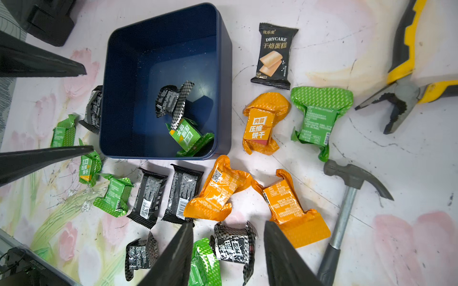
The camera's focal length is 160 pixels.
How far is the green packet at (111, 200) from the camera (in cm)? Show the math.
Real span ≈ 5.8 cm
Edge pixels: (109, 213), (116, 178)
Span in pixels = √((116 − 109)² + (213 − 178)²) = 36 px
Depth = focal length × real span / span in pixels = 160 × 5.8 / 36 = 25.8 cm
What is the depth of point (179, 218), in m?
0.237
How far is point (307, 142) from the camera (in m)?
0.187
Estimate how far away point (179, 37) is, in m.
0.262
